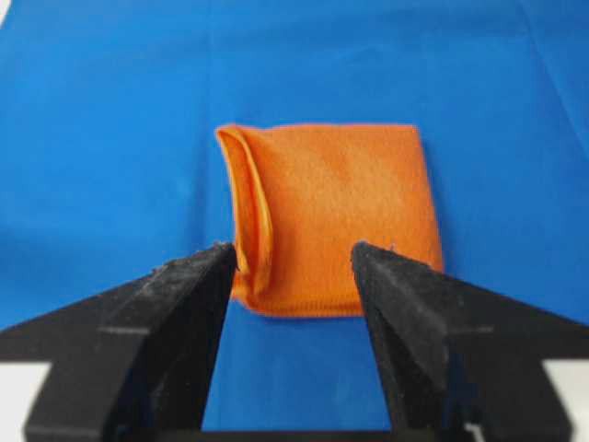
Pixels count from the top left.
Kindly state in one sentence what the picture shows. The picture shows a black two-fingered gripper positioned over a partly folded orange cloth on a blue surface.
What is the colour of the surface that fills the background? Blue
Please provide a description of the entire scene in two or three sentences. An orange cloth lies on a smooth blue surface marked by faint crease lines, with its left side folded over. Two black gripper fingers extend from the bottom of the view towards the cloth. No other distinct objects are visible.
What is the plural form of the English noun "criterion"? Criteria
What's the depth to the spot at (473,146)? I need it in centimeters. 43.9 centimeters
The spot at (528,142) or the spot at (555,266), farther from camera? The spot at (528,142)
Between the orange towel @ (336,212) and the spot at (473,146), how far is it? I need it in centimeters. 12.5 centimeters
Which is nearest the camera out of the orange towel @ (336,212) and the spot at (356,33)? The orange towel @ (336,212)
